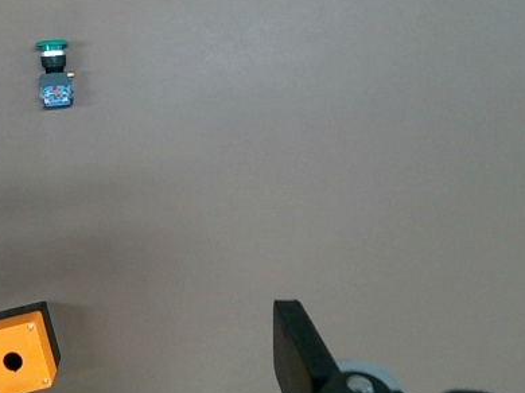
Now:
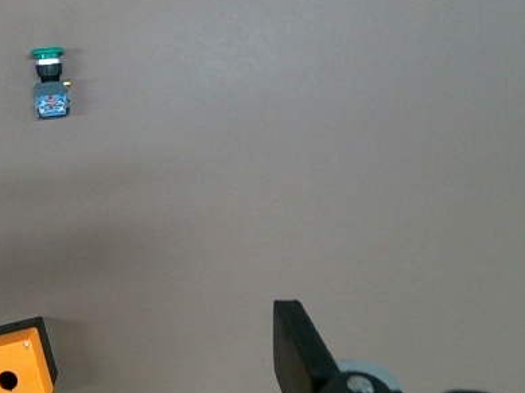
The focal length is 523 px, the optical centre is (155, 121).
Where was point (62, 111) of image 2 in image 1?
[66, 101]
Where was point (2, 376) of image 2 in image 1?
[7, 357]
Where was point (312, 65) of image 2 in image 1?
[309, 57]
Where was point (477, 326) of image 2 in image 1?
[468, 311]
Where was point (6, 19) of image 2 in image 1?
[11, 12]
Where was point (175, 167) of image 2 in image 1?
[175, 156]
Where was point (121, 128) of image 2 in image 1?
[123, 118]
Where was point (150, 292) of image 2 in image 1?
[150, 278]
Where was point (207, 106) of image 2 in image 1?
[207, 98]
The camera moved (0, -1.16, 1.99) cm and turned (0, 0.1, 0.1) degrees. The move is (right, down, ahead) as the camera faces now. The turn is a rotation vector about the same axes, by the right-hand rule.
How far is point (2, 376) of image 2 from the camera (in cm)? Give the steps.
Match in image 1: (7, 357)
Lens distortion: small
Without the rotation = (7, 357) rotated by (0, -0.1, -0.1) degrees = (6, 357)
Parallax in y = 357 - 376 = -19 px
Pixels from centre = 357 - 121 = 236 px
Depth = (focal length * move down - pixels from centre * move ahead) / parallax = (523 * (-1.16) - 236 * 1.99) / (-19) = (-606.68 - 469.64) / (-19) = -1076.32 / (-19) = 56.6 cm
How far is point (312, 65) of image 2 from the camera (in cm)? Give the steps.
Match in image 1: (309, 57)
Lens distortion: small
Without the rotation = (309, 57) rotated by (0, -0.1, -0.1) degrees = (308, 57)
Parallax in y = 57 - 65 = -8 px, too small to triangulate
Estimated depth ≈ 61.4 cm
